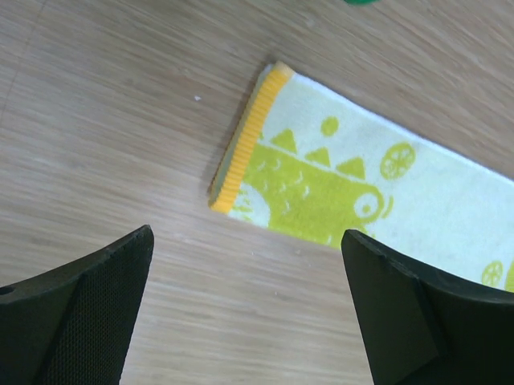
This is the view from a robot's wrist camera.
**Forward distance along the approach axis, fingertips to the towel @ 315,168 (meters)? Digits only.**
0.104

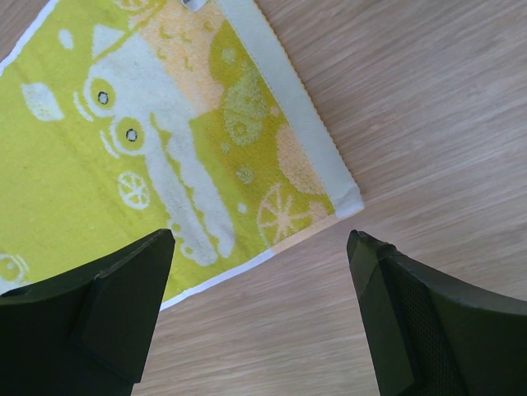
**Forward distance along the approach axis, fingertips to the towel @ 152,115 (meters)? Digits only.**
0.116

